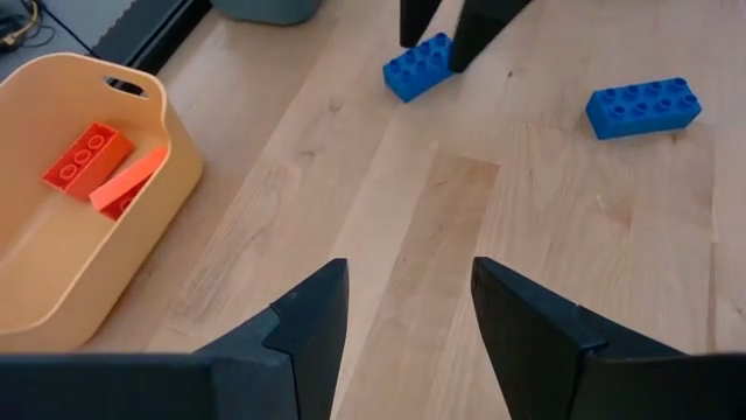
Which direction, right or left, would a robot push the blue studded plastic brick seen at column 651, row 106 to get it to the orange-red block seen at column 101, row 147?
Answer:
Left
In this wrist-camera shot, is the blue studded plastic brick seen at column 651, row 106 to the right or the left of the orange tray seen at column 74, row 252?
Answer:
Right
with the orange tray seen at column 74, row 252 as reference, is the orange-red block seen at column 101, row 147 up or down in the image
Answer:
Up
